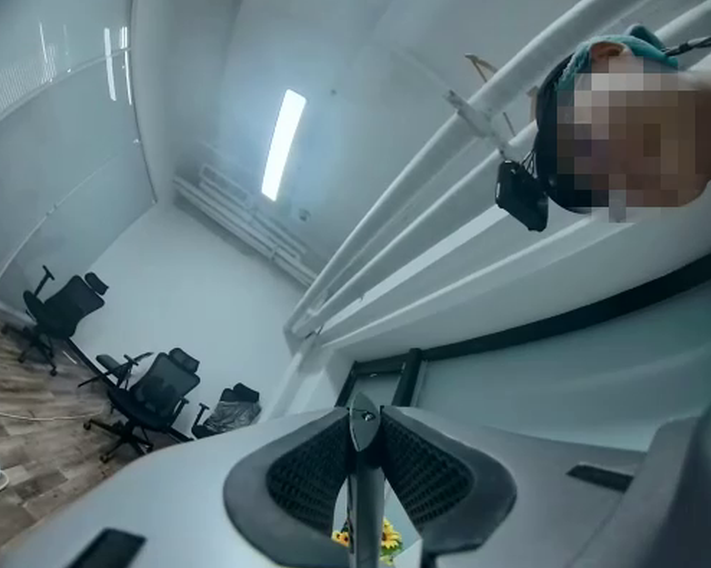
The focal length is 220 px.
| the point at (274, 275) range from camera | 3.22 m. |
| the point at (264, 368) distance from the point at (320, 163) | 2.61 m. |
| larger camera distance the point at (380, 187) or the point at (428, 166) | The point at (380, 187). |
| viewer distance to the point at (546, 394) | 0.61 m. |
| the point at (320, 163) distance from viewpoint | 2.22 m. |
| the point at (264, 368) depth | 2.65 m. |
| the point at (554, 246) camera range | 0.58 m. |
